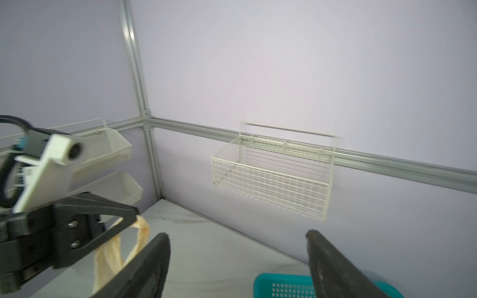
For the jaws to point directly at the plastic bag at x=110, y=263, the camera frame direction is down.
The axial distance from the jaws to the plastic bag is 6.1 cm.
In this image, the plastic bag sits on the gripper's left.
